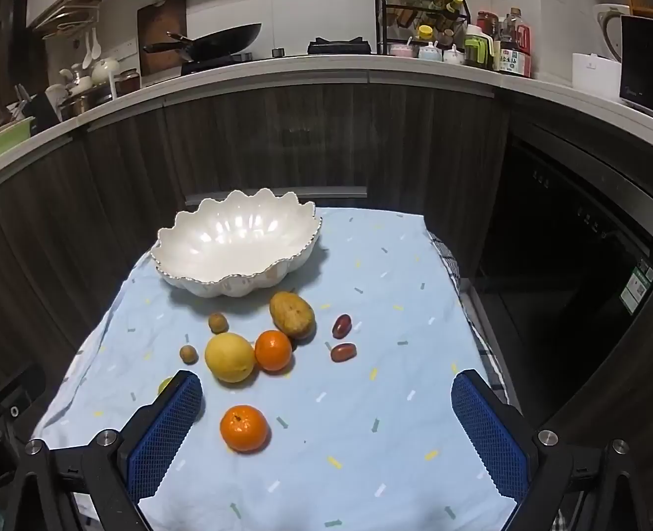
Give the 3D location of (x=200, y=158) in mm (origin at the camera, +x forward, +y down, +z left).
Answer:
(822, -325, 377)

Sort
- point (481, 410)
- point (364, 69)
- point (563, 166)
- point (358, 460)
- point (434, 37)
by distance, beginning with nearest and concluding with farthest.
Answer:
1. point (481, 410)
2. point (358, 460)
3. point (563, 166)
4. point (364, 69)
5. point (434, 37)

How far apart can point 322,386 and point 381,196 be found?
2.236 ft

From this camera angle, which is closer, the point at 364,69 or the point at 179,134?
the point at 364,69

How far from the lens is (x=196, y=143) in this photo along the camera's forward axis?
79.3 centimetres

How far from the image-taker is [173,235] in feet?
1.626

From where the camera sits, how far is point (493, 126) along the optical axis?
0.712m

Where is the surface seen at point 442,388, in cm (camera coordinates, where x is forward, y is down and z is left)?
(29.5, 13.2, -12.7)

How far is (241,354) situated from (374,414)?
15.1 cm

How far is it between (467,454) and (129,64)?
70.12 inches

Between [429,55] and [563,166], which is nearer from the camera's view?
[563,166]

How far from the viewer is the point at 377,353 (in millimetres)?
344

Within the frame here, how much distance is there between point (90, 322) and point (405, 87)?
1.258 meters

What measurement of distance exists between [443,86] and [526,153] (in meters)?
0.274

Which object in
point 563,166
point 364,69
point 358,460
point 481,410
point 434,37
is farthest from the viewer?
point 434,37

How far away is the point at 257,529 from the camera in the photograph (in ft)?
0.600

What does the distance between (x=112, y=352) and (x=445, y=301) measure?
0.478m

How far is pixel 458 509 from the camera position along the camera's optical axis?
0.603ft

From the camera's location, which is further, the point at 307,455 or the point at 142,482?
the point at 307,455

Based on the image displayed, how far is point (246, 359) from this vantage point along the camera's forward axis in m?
0.303

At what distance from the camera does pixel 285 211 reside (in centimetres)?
55.9

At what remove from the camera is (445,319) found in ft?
1.220

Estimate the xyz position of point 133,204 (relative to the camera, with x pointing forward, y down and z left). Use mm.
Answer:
(911, -226, 682)
